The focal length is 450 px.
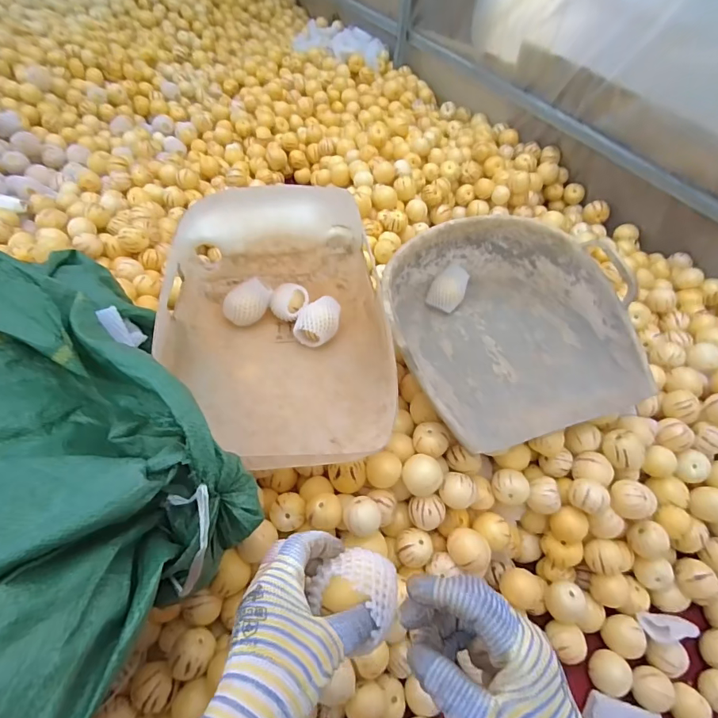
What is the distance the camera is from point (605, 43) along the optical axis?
3.916 feet

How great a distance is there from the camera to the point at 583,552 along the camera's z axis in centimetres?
74.7

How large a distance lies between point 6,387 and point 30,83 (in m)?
1.438

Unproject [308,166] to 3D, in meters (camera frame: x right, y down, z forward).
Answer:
(-0.171, -0.655, 1.526)

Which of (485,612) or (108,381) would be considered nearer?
(485,612)

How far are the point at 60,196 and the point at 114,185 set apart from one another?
13.7 cm

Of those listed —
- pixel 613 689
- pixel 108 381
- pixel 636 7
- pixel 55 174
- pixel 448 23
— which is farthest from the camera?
pixel 448 23

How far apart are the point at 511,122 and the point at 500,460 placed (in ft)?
4.332

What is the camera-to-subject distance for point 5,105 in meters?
1.365

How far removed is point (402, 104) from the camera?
166.9 cm

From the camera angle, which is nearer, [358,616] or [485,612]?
[485,612]

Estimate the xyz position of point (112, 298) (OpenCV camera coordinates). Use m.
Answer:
(-0.376, -0.093, 0.687)

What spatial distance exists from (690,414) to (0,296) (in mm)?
1105

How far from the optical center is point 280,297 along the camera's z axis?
32.59 inches

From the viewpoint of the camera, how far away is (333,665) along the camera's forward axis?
0.955 ft

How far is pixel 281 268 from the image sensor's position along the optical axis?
2.675ft

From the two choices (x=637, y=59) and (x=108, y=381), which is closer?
(x=108, y=381)

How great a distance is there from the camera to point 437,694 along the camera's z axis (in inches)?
10.69

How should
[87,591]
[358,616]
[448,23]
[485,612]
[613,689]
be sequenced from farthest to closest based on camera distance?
1. [448,23]
2. [613,689]
3. [87,591]
4. [358,616]
5. [485,612]

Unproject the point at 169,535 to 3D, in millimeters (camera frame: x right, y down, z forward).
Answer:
(-216, 201, 512)

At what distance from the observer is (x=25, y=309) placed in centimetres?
57.7

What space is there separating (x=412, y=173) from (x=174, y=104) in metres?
0.960

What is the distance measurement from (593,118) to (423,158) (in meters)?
0.493
